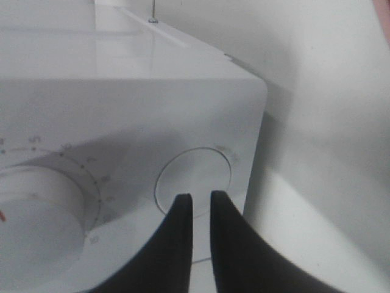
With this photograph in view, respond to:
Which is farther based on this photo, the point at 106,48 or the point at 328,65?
the point at 106,48

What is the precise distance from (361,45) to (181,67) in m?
0.065

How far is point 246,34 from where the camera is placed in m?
0.169

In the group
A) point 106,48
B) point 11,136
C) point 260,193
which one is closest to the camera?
point 11,136

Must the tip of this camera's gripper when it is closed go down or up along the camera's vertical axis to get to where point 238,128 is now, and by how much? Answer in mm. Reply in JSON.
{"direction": "up", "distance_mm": 34}

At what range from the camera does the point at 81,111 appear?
9.9cm

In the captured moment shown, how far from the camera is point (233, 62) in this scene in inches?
7.19

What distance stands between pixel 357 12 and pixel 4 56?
0.402ft

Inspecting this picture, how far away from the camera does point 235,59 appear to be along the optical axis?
0.181m

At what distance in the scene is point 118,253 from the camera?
0.129 m

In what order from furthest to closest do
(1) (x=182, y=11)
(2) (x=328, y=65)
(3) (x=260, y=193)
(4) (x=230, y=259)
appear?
1. (1) (x=182, y=11)
2. (3) (x=260, y=193)
3. (2) (x=328, y=65)
4. (4) (x=230, y=259)

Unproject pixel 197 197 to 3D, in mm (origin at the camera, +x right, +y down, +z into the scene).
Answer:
(1, 27, 132)

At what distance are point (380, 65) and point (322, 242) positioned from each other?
7.3 cm

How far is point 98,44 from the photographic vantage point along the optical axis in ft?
0.476

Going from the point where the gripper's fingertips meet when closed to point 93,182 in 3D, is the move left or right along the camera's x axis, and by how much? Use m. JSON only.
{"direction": "left", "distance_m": 0.037}

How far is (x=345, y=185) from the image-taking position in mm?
114

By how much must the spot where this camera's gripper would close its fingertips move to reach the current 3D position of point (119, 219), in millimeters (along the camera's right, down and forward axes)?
(-30, 2, 1)

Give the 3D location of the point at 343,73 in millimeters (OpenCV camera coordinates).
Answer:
(54, -22, 112)

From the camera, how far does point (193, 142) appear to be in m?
0.119

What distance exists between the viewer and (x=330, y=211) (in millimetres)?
122

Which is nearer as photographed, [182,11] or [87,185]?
[87,185]

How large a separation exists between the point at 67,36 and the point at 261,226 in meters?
0.141

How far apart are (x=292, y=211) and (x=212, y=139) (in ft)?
0.180

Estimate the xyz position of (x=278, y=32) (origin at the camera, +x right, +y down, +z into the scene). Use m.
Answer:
(0.039, -0.048, 0.144)

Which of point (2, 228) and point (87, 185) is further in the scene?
point (87, 185)

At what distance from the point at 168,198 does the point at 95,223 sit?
0.030m

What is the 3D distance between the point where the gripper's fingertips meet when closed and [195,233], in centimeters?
2.5
